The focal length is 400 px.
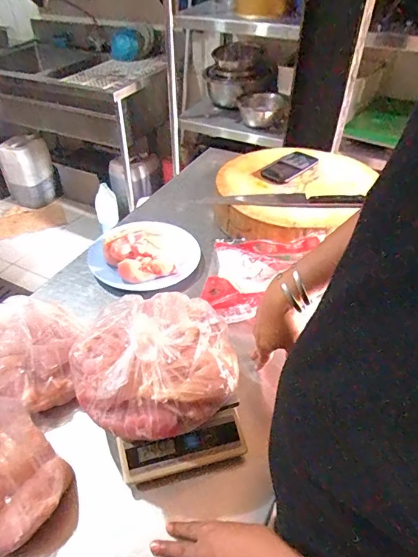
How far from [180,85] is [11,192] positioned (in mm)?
1238

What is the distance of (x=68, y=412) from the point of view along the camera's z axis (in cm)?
59.4

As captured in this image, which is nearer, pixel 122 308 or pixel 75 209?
pixel 122 308

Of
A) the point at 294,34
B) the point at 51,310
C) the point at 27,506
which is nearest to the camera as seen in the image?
the point at 27,506

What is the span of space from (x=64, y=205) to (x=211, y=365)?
7.786 feet

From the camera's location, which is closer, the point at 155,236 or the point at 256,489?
the point at 256,489

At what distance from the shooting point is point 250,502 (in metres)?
0.507

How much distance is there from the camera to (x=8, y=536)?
431mm

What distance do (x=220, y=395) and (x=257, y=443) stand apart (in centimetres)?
17.4

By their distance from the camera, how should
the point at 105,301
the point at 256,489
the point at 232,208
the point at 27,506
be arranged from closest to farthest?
the point at 27,506
the point at 256,489
the point at 105,301
the point at 232,208

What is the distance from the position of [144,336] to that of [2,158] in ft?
7.314

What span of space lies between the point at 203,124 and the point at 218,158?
67.9cm

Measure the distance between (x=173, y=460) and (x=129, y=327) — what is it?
0.188m

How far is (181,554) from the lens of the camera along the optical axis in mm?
435

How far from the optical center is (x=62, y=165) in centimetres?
261.9

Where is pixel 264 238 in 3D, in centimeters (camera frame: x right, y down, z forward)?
(11.4, -8.0, 86.9)

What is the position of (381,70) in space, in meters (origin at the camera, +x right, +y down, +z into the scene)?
(0.642, -0.772, 1.661)

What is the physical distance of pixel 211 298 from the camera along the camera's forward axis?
2.552 ft

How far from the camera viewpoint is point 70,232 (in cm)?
225.1

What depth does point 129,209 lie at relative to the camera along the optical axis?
2.233m

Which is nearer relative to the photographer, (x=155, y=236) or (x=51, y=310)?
(x=51, y=310)

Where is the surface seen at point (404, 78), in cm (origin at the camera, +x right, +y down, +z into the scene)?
(74.1, -75.0, 168.7)

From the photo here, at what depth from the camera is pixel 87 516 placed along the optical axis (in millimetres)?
491
